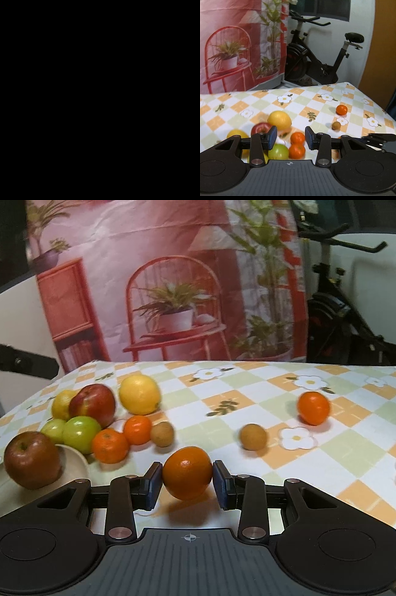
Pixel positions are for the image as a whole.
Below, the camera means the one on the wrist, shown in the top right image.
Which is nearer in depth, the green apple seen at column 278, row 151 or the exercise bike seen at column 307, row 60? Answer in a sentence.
It looks like the green apple is nearer.
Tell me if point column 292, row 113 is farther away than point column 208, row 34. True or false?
False
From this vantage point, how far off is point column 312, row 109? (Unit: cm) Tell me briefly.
40.0 cm or so.
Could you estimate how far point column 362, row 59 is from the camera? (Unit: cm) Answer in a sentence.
The depth is 118.5 cm.
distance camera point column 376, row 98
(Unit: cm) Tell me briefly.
77.2 cm or so.
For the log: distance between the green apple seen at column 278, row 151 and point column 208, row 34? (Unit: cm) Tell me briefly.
Around 77.4 cm.
